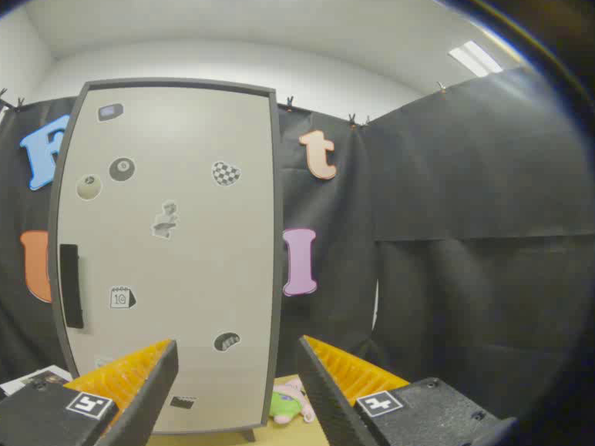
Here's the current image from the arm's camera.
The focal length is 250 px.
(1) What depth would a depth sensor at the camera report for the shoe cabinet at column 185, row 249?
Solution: roughly 13.5in
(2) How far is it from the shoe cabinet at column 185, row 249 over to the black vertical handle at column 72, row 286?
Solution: roughly 7.4in
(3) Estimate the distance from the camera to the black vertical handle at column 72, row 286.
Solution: roughly 9.4in
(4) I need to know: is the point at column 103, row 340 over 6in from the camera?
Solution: yes
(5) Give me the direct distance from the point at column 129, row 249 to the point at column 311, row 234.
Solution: roughly 37.5in
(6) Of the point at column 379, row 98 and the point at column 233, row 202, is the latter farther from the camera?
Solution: no
